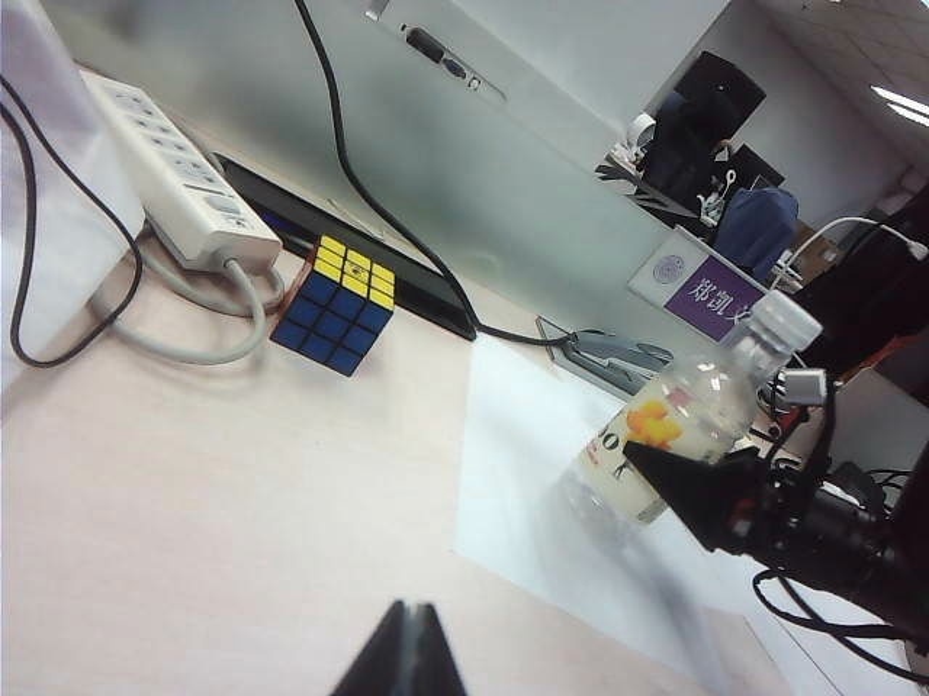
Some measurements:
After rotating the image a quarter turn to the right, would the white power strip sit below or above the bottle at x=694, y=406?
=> above
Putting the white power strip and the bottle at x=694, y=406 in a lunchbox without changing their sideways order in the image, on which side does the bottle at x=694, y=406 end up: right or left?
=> right
